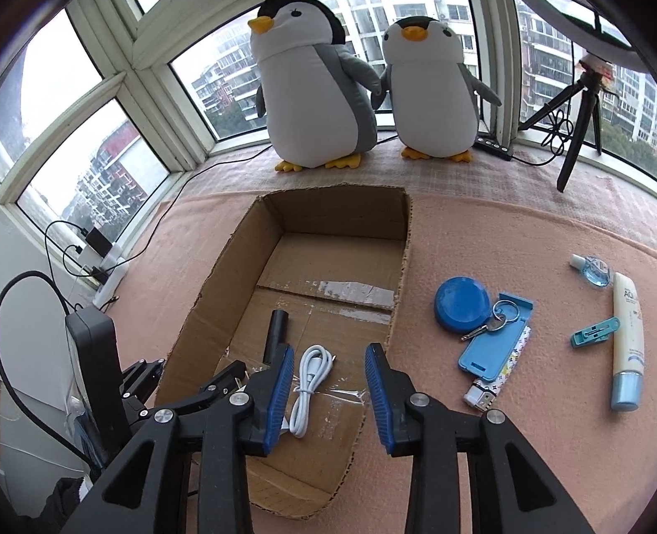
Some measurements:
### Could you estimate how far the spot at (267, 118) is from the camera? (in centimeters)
35.7 centimeters.

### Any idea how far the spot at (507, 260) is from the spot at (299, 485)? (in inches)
10.9 inches.

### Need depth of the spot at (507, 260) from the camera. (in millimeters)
212 millimeters.

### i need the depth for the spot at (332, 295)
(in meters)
0.244 meters.

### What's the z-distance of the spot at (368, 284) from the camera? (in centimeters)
23.8 centimeters.

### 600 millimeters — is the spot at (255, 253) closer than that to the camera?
Yes.

